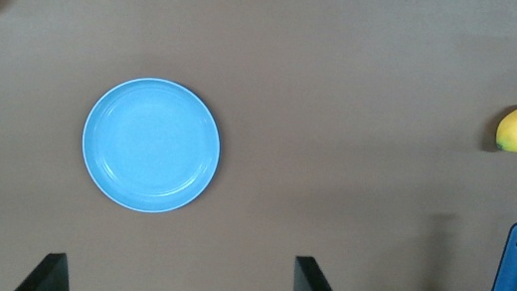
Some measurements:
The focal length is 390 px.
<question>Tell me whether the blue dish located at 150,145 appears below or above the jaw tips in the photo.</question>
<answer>above</answer>
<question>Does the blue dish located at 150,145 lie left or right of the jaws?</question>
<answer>left</answer>
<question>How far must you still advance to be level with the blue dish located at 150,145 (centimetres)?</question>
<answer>approx. 41.0 centimetres</answer>
